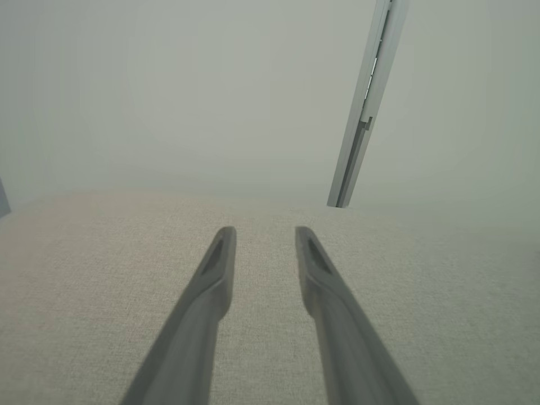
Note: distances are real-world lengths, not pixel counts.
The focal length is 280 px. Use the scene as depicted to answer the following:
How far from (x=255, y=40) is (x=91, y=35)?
0.359 m

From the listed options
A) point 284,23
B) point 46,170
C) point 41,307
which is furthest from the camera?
point 46,170

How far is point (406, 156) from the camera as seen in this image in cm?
76.4

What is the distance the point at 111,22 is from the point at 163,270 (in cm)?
60.5

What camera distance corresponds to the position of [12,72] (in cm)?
62.1

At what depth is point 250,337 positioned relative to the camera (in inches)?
8.76

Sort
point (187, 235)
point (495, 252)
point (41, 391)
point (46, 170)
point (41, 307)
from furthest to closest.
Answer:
point (46, 170)
point (495, 252)
point (187, 235)
point (41, 307)
point (41, 391)

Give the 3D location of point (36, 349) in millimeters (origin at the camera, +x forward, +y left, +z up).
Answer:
(194, 175, -110)

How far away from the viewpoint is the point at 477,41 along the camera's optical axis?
2.139 ft

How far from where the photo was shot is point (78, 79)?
0.640m

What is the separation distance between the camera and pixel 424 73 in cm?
68.1

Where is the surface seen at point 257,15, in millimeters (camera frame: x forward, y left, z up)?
(613, 26, 409)

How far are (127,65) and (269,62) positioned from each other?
1.069ft

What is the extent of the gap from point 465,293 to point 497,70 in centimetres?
66.9

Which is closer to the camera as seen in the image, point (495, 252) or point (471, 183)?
point (495, 252)

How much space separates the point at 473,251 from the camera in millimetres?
401

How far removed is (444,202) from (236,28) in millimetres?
741

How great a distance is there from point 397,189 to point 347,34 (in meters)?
0.432

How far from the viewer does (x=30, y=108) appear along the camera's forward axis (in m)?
0.659

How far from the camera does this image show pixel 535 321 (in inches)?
10.95

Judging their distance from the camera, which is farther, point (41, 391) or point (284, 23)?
point (284, 23)

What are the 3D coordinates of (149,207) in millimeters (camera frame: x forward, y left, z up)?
(411, 180, -8)

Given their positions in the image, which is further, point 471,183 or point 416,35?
point 471,183
